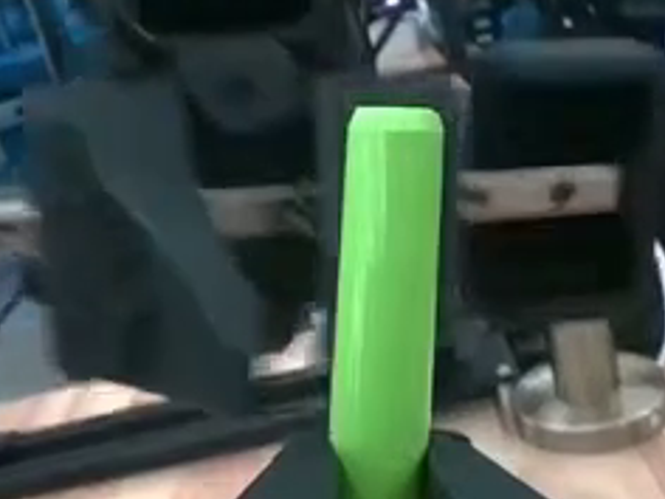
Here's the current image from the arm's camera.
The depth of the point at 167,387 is 156 millimeters.
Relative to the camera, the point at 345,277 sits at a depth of 97 millimeters.
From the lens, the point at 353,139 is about 98 millimeters away.
